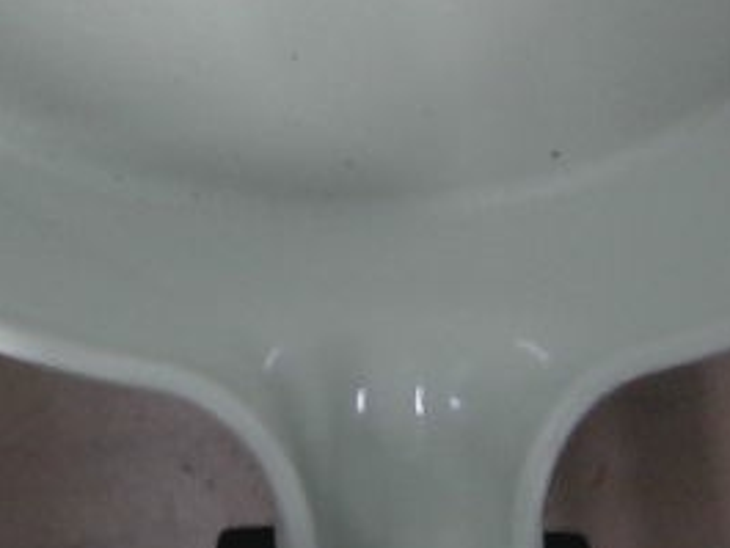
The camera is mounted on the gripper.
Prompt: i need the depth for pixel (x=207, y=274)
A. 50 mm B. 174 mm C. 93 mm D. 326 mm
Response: B. 174 mm

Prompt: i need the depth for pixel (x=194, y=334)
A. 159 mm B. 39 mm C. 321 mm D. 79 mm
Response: A. 159 mm

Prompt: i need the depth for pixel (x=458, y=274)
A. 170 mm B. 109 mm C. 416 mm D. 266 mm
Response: A. 170 mm

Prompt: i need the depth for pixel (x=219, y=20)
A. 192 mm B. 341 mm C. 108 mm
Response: A. 192 mm

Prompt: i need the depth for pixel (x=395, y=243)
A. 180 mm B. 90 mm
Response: A. 180 mm

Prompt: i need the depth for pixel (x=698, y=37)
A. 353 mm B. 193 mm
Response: B. 193 mm

